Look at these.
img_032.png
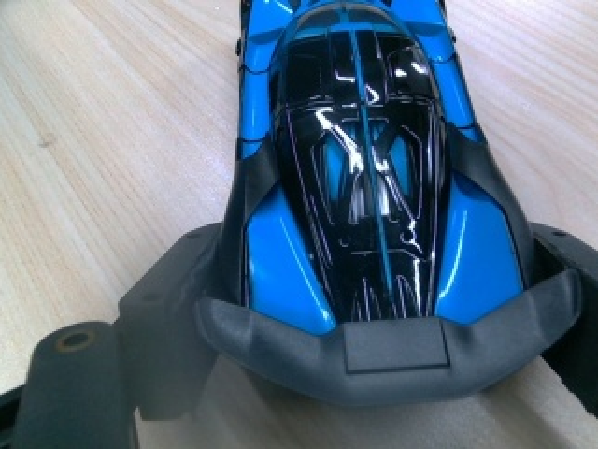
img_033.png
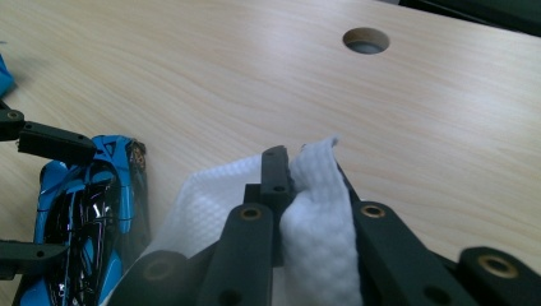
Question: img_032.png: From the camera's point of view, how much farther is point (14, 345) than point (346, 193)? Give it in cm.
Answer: Around 2.3cm

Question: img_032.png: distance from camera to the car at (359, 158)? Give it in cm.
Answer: Around 8.7cm

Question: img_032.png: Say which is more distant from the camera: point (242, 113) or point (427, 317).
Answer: Point (242, 113)

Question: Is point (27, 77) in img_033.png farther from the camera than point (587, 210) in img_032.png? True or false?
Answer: True

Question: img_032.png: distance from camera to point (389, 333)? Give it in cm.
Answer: Around 6.9cm

